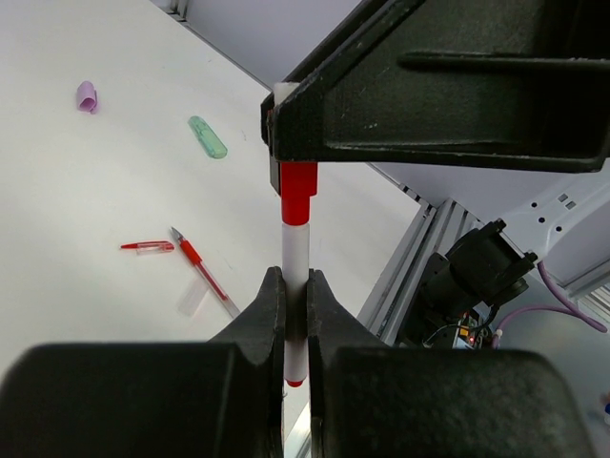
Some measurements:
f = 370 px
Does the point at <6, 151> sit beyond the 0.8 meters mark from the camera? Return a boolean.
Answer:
false
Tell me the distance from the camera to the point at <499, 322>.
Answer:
0.568 meters
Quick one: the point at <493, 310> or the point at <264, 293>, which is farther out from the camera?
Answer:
the point at <493, 310>
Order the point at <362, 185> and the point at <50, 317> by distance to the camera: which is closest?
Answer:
the point at <50, 317>
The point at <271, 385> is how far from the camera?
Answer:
0.069 meters
